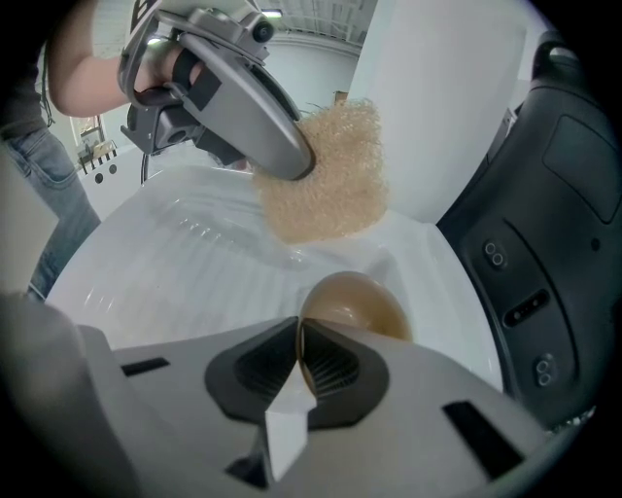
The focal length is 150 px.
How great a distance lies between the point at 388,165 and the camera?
0.623 feet

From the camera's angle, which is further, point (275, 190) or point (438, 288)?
point (438, 288)

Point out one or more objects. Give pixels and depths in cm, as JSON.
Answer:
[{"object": "bowl", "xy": [362, 303], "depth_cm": 13.8}]

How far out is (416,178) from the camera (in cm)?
19.4

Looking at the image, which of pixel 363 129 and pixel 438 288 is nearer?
pixel 363 129

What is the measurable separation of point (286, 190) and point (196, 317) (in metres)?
0.17

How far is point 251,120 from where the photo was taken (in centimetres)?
6.9

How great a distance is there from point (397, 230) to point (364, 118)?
0.17 meters

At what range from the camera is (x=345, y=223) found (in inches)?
4.45

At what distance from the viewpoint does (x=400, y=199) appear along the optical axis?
0.748 ft

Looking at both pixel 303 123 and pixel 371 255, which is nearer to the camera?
pixel 303 123

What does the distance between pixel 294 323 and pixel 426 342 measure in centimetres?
14.0

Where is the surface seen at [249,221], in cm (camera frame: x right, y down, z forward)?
(-7.5, -3.6, 18.9)

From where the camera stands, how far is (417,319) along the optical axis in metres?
0.13

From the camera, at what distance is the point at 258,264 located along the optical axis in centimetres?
17.7

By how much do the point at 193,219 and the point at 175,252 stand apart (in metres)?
0.05

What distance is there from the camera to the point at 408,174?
193mm

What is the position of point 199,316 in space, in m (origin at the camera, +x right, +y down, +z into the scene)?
(-0.124, 0.081, 0.143)
